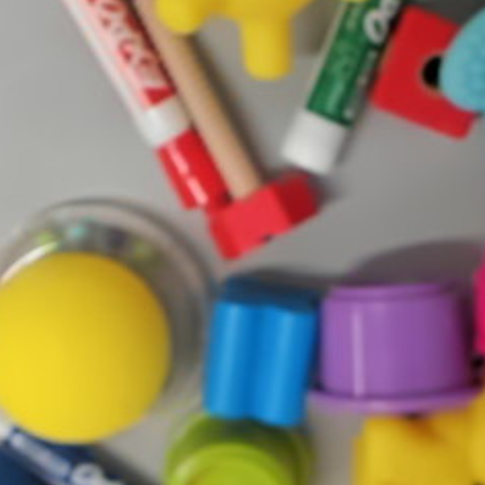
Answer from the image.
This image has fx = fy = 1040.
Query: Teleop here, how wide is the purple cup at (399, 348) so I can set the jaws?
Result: 0.049 metres
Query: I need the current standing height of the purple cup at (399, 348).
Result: 0.053 metres
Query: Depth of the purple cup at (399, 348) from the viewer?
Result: 0.330 metres
